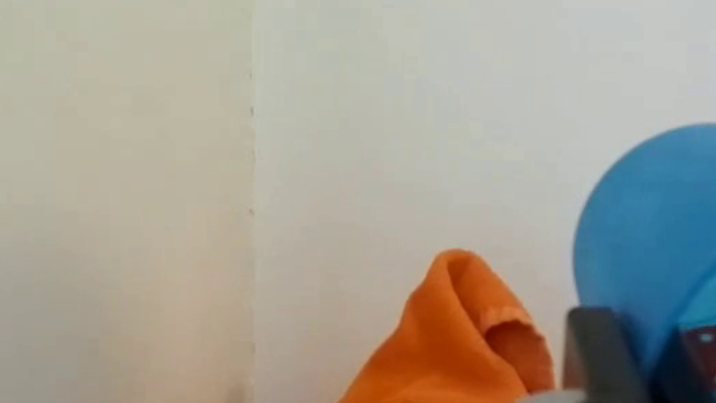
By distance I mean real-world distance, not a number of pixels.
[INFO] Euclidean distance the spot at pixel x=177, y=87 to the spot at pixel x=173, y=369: 17.2 centimeters
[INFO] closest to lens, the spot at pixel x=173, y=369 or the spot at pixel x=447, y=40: The spot at pixel x=173, y=369
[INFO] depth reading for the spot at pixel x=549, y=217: 72.3 centimeters
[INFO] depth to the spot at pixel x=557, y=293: 72.9 centimeters
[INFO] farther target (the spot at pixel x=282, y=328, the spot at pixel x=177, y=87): The spot at pixel x=282, y=328
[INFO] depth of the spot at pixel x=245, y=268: 74.7 centimeters
